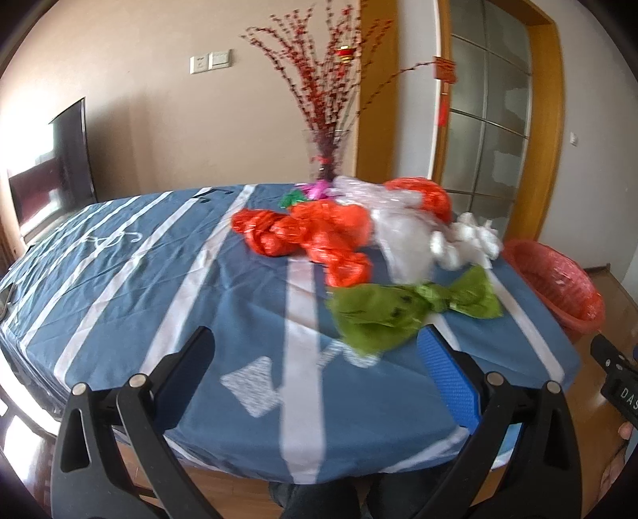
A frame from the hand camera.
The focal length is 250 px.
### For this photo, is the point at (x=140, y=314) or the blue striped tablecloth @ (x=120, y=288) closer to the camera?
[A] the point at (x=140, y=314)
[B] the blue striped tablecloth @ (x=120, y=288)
A

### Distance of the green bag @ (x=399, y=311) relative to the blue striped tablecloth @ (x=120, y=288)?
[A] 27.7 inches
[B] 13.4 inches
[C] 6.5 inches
B

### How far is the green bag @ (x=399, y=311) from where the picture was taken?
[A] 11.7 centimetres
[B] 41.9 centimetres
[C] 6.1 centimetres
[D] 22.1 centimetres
D

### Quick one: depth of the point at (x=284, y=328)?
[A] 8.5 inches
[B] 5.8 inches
A

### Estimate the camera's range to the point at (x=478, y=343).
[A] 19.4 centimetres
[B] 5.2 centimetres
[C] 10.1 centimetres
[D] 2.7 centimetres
A

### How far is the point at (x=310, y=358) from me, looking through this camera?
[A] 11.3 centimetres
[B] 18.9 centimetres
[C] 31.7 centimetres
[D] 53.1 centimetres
B

